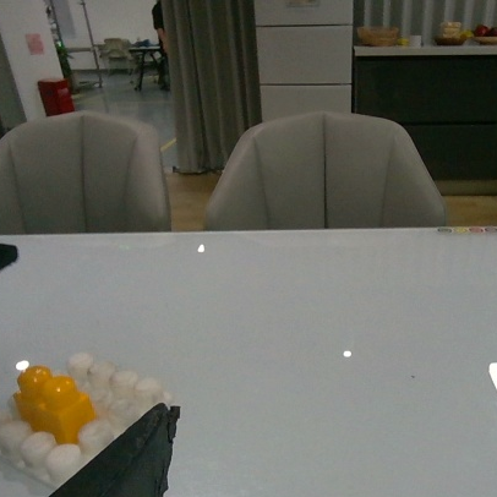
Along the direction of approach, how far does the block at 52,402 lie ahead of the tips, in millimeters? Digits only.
235
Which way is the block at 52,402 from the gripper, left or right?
left
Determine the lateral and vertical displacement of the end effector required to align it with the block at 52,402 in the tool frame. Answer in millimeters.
left by 232, down by 211
